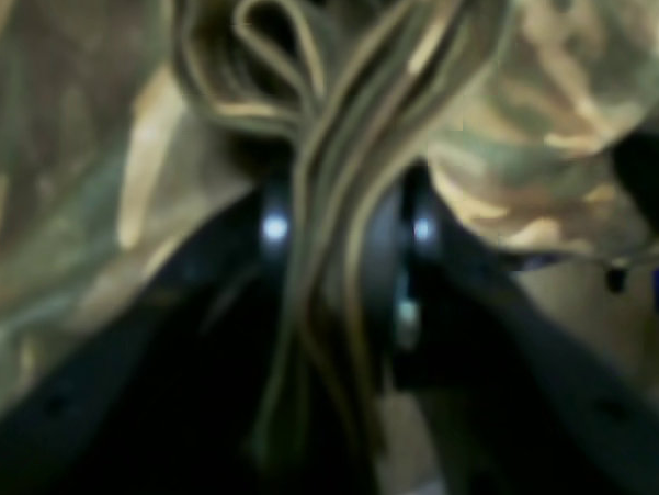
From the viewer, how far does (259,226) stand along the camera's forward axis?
3.76 inches

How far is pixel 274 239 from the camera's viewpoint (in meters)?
0.094

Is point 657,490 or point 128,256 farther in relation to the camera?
point 128,256

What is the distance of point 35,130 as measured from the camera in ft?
0.457

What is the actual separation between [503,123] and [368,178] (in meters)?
0.085

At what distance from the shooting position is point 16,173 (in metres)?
0.141

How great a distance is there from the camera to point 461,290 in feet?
0.270

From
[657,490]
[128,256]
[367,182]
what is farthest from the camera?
[128,256]

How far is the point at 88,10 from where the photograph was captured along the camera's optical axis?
13.5 centimetres

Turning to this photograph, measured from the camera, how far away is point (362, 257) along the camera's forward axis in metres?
0.098

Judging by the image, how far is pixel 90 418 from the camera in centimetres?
6.3

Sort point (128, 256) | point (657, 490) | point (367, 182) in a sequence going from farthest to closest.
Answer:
1. point (128, 256)
2. point (367, 182)
3. point (657, 490)

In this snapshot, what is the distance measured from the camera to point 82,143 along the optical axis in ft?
0.472

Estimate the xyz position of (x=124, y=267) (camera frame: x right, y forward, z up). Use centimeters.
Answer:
(-5.1, 14.8, -0.5)

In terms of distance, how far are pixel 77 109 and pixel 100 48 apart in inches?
0.60

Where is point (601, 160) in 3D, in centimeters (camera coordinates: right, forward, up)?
(8.9, 19.3, 2.9)

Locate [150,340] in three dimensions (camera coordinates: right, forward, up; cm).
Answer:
(-2.2, 7.3, -1.1)

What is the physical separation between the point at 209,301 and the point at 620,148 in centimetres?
16.3

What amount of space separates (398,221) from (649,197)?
131 mm

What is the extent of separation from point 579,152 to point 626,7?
0.043 m
